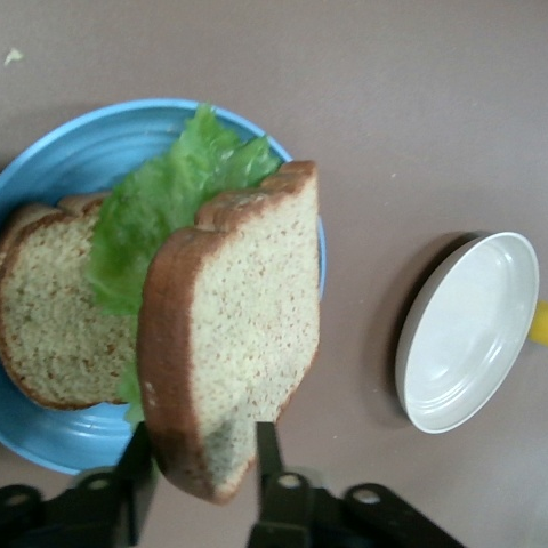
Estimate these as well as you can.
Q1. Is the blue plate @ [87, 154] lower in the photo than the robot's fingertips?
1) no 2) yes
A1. 1

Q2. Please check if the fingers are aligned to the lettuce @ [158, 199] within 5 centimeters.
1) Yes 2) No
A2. 2

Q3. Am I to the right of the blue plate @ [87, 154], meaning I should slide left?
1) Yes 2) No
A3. 1

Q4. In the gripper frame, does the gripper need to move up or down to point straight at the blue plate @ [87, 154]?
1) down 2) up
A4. 2

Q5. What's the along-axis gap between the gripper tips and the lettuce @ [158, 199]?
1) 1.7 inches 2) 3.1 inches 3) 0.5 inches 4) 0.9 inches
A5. 1

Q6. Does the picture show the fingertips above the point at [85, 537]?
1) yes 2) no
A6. 1

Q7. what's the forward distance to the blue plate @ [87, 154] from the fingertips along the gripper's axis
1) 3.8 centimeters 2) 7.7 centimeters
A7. 1

